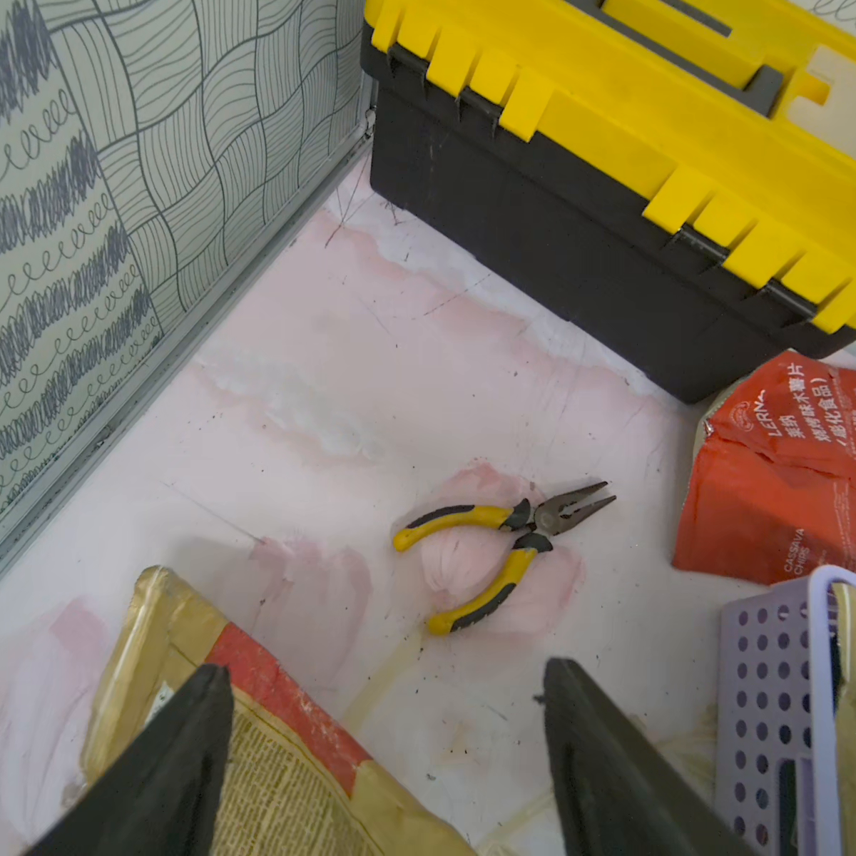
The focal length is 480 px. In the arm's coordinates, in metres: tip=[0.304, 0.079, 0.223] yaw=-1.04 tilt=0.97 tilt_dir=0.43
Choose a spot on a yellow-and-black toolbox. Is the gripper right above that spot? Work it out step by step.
Yellow-and-black toolbox: pixel (693, 167)
Spot straight below the gripper: (337, 692)
Offset right in the image ≈ 0.175 m
Offset up in the image ≈ 0.233 m
Image right, in the arm's axes = (cos(yaw), sin(yaw)) = (cos(-1.04), sin(-1.04)) = (0.506, -0.862)
Image up, in the arm's axes = (-sin(yaw), cos(yaw)) = (0.862, 0.506)
Move = offset right × image right + offset up × image up = 0.175 × (0.506, -0.862) + 0.233 × (0.862, 0.506) = (0.289, -0.033) m
Target = tip + move = (0.304, 0.079) + (0.289, -0.033) = (0.593, 0.046) m
Length of the move = √(0.289² + (-0.033)²) = 0.291 m
Lined up (within 0.02 m)? 0.291 ≥ 0.02, so no
